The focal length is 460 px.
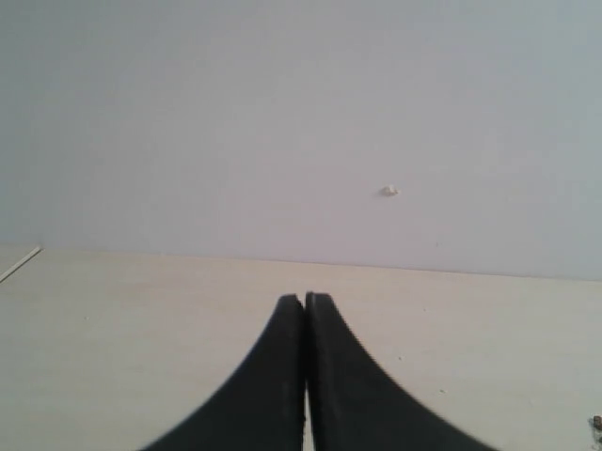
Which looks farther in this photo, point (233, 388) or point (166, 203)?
point (166, 203)

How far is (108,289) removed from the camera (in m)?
0.605

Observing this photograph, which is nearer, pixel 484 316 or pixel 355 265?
pixel 484 316

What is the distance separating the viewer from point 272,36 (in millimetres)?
567

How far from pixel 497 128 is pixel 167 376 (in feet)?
1.648

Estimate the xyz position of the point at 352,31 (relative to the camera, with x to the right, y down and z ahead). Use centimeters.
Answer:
(6.4, -21.0, 56.5)

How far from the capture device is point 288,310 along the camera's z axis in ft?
0.343

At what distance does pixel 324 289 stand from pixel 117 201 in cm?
32.1

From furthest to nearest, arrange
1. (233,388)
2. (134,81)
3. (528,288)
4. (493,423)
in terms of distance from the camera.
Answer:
(528,288) > (134,81) > (493,423) > (233,388)

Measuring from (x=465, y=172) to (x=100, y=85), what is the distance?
498 millimetres

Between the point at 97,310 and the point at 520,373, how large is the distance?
0.484m

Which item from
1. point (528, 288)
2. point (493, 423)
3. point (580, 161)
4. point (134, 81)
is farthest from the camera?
point (528, 288)

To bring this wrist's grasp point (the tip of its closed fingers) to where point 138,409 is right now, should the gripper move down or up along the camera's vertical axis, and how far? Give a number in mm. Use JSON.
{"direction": "down", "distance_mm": 149}

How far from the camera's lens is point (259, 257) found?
27.89 inches

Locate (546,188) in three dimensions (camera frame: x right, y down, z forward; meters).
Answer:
(0.348, -0.023, 0.657)

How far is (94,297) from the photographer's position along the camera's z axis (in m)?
0.585

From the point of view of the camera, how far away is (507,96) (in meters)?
0.601

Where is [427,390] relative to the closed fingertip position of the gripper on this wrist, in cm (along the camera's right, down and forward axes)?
(12.5, 15.2, 34.3)

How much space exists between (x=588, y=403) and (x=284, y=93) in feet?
1.561

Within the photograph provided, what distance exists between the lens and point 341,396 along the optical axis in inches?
2.82

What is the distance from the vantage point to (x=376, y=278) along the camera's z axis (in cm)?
68.5

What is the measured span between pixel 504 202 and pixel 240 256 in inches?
15.56

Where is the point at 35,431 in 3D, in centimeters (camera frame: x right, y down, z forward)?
(-21.6, 18.6, 38.1)

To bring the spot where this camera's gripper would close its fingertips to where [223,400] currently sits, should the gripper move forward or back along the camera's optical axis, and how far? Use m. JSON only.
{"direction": "back", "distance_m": 0.048}

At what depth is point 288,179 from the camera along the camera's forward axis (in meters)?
0.651

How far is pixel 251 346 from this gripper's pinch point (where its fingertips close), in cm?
41.3

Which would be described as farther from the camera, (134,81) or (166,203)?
(166,203)
